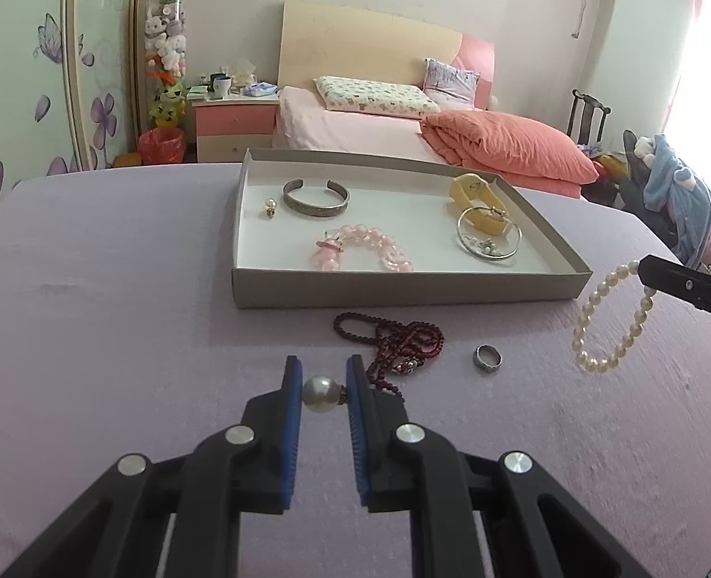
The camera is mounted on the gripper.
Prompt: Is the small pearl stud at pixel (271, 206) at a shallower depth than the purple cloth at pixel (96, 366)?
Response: Nope.

